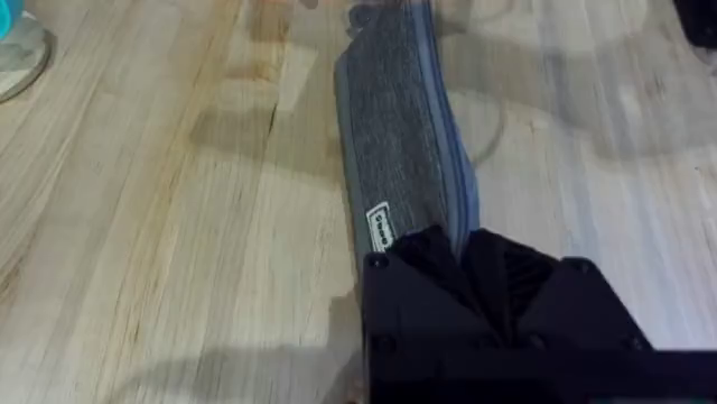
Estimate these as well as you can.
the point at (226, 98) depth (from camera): 12.7 inches.
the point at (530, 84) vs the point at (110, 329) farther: The point at (530, 84).
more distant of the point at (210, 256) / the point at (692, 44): The point at (692, 44).
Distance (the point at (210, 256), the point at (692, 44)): 19.0 inches.
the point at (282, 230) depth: 11.1 inches.
